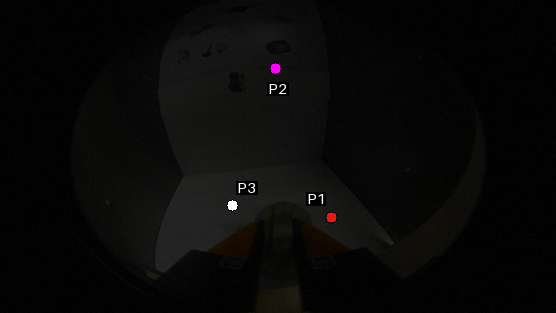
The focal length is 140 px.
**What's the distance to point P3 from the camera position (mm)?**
222

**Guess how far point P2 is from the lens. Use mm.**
218

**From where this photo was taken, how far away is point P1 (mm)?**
191

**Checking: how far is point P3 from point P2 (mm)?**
301

